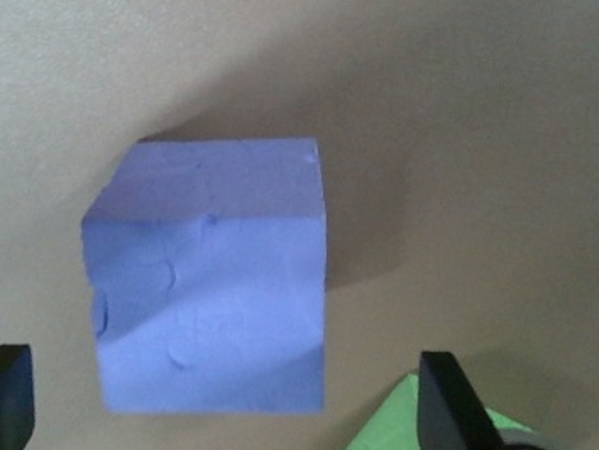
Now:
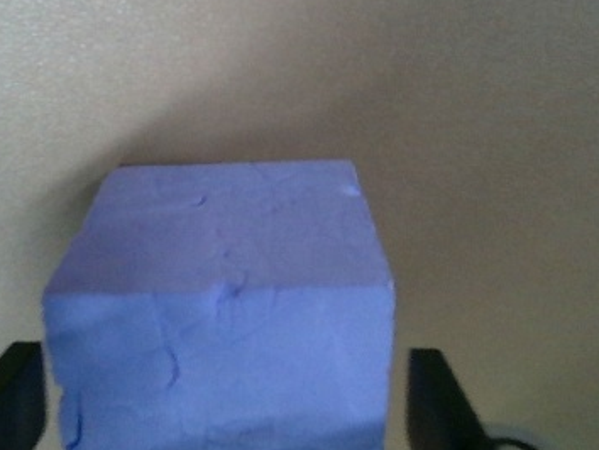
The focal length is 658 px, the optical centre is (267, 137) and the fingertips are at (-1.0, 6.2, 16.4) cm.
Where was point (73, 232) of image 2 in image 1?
[102, 184]
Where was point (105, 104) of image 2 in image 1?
[127, 94]
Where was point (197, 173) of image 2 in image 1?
[196, 147]
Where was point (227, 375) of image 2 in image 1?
[208, 281]
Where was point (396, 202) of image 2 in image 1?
[355, 173]
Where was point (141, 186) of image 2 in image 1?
[153, 155]
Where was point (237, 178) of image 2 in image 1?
[226, 150]
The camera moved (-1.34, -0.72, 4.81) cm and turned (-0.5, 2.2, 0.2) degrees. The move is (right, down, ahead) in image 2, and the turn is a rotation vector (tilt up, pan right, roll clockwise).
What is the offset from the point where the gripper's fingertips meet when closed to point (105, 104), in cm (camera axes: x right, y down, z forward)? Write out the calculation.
Same point in image 1: (127, 94)
Lens distortion: small
Corrected for the turn = (127, 94) rotated by (0.5, -2.2, -0.2) degrees = (100, 88)
Disparity in y = 88 − 104 = -16 px
Pixels from centre = 88 − 137 = -49 px
Depth = (focal length × move down − pixels from centre × move ahead) / disparity = (658 × (-0.72) − (-49) × 4.81) / (-16) = (-473.76 − (-235.69)) / (-16) = -238.07 / (-16) = 14.9 cm
Right of the camera = (x − centre x) × depth / focal length = (105 − 267) × 14.9 / 658 = -3.7 cm
Down from the camera = (y − centre y) × depth / focal length = (104 − 137) × 14.9 / 658 = -0.7 cm
From the fingertips = (right, down, depth) − fingertips = (-3.7, -0.7, 14.9) − (-1.0, 6.2, 16.4) = (-2.7, -6.9, -1.5) cm
Between the fingers? no
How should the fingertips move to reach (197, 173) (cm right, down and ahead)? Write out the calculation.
Same point in image 1: (196, 147)
Lens distortion: small
Corrected for the turn = (196, 147) rotated by (0.5, -2.2, -0.2) degrees = (170, 142)
Disparity in y = 142 − 173 = -31 px
Pixels from centre = 142 − 137 = 5 px
Depth = (focal length × move down − pixels from centre × move ahead) / disparity = (658 × (-0.72) − 5 × 4.81) / (-31) = (-473.76 − 24.05) / (-31) = -497.81 / (-31) = 16.1 cm
Right of the camera = (x − centre x) × depth / focal length = (197 − 267) × 16.1 / 658 = -1.7 cm
Down from the camera = (y − centre y) × depth / focal length = (173 − 137) × 16.1 / 658 = 0.9 cm
From the fingertips = (right, down, depth) − fingertips = (-1.7, 0.9, 16.1) − (-1.0, 6.2, 16.4) = (-0.7, -5.3, -0.3) cm
Between the fingers? no
